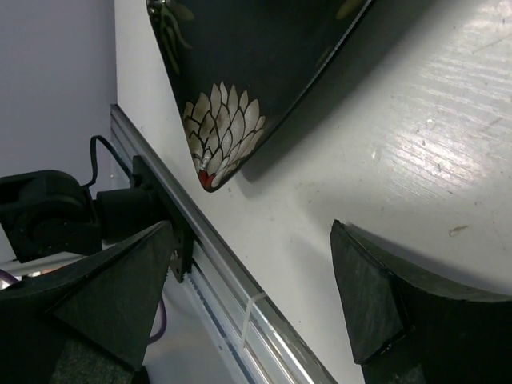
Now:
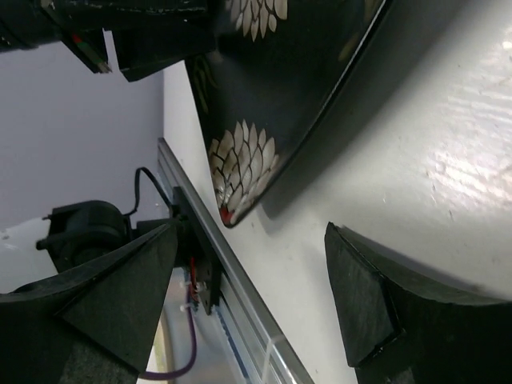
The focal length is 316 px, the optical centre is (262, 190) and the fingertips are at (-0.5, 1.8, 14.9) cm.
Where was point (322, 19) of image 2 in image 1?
out of view
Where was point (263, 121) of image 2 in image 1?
[245, 82]
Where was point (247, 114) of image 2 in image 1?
[226, 75]
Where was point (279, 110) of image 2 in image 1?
[265, 71]
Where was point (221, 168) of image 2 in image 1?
[197, 132]
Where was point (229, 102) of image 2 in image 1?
[206, 63]
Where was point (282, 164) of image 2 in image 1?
[271, 126]
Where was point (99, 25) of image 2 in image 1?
out of view
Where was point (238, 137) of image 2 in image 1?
[215, 99]
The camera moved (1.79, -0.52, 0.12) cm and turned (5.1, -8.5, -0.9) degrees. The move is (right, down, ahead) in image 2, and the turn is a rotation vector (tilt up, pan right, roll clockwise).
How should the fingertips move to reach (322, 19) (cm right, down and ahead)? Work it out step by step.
In image 1: out of view, so can't triangulate
Estimated depth ≈ 13.2 cm
Right of the camera = (x − centre x) × depth ÷ focal length = (322 − 262) × 13.2 ÷ 316 = 2.5 cm
Down from the camera = (y − centre y) × depth ÷ focal length = (19 − 190) × 13.2 ÷ 316 = -7.1 cm
From the fingertips = (right, down, depth) − fingertips = (2.5, -7.1, 13.2) − (-0.5, 1.8, 14.9) = (3.0, -8.9, -1.7) cm
Between the fingers? no
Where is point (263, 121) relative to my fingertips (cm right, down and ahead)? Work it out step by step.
In image 1: (245, 82)
Lens distortion: small
With the camera's turn undone = (245, 82) rotated by (-5.1, 8.5, 0.9) degrees = (293, 112)
Disparity in x = 293 − 263 = 30 px
Pixels from centre = 293 − 262 = 31 px
Depth = (focal length × move right − pixels from centre × move ahead) ÷ disparity = (316 × 1.79 − 31 × 0.12) ÷ 30 = (565.64 − 3.72) ÷ 30 = 561.92 ÷ 30 = 18.7 cm
Right of the camera = (x − centre x) × depth ÷ focal length = (263 − 262) × 18.7 ÷ 316 = 0.1 cm
Down from the camera = (y − centre y) × depth ÷ focal length = (121 − 190) × 18.7 ÷ 316 = -4.1 cm
From the fingertips = (right, down, depth) − fingertips = (0.1, -4.1, 18.7) − (-0.5, 1.8, 14.9) = (0.6, -5.9, 3.8) cm
Between the fingers? no
